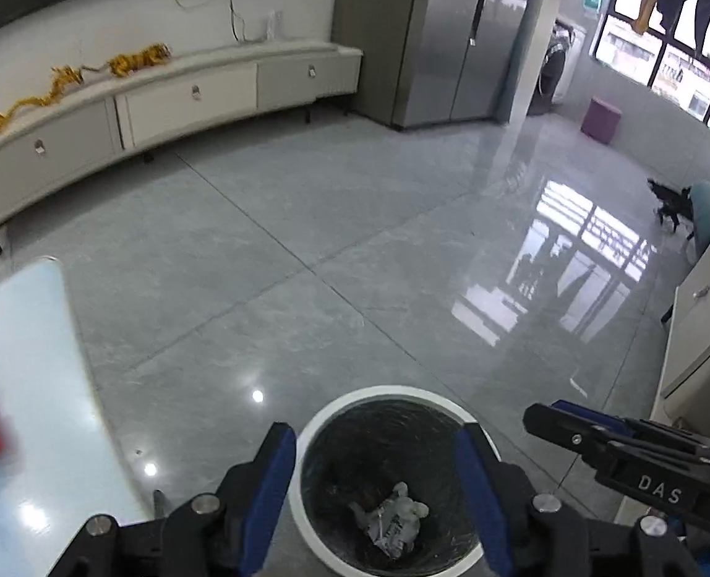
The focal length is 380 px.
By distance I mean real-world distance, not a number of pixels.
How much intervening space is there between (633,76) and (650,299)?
2.77 meters

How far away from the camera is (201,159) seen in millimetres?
1406

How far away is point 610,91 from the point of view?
2.55m

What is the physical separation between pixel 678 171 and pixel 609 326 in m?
2.80

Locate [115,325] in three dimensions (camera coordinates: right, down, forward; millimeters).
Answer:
(-588, 74, 794)

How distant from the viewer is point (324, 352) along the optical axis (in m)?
0.80

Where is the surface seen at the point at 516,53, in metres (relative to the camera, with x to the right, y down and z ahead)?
(0.978, -1.524, 1.911)

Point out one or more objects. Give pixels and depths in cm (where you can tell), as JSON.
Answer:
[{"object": "low white cabinet", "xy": [166, 107], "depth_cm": 121.1}, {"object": "glossy table", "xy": [42, 410]}, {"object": "round white-rimmed trash bin", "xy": [320, 546], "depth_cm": 30.8}]

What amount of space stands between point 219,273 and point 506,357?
75.0 cm

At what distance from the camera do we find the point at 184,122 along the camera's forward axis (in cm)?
131.3

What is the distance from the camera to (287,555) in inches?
19.60

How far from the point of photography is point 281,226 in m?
1.11

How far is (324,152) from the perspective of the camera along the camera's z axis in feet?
4.97

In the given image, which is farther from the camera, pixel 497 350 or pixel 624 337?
pixel 624 337

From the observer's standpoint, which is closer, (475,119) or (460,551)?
(460,551)

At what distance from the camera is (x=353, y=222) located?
3.814 feet

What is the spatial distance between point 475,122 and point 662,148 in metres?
2.01

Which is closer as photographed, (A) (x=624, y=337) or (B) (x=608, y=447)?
(B) (x=608, y=447)
